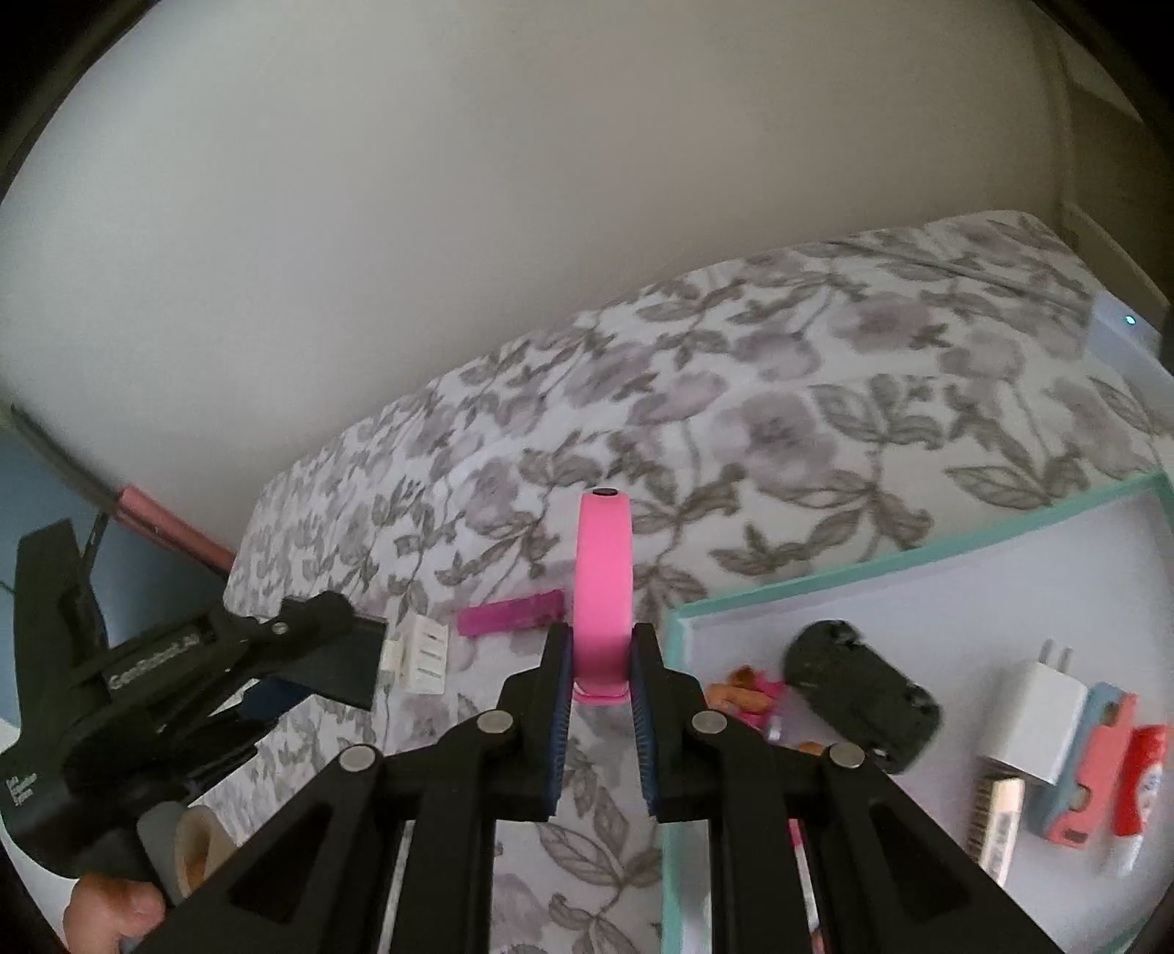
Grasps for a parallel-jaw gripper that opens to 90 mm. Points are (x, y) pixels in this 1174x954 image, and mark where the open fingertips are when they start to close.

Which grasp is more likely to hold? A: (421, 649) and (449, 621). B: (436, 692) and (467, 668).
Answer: A

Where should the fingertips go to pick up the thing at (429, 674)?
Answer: [[423, 704], [440, 615]]

